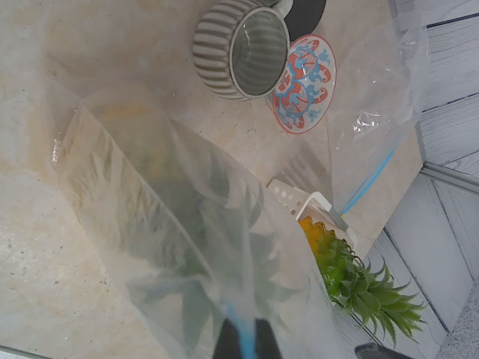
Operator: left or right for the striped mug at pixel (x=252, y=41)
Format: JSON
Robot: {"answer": "right"}
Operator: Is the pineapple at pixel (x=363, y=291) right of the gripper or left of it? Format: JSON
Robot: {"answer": "right"}
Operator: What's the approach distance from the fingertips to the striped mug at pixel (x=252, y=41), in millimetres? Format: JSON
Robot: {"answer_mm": 303}
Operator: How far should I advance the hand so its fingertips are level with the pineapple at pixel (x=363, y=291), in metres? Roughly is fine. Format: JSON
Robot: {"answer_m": 0.25}
